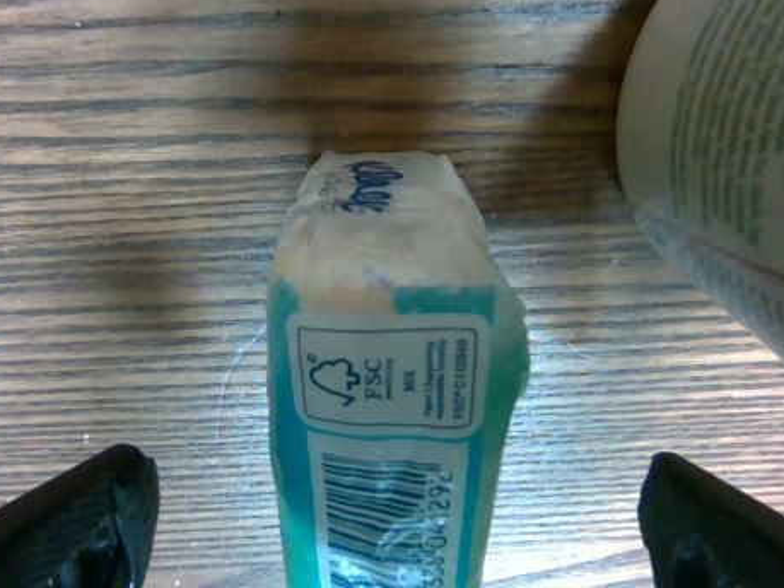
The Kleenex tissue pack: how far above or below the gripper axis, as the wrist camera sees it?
up: 4.3 cm
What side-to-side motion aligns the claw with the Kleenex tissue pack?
right: 0.2 cm
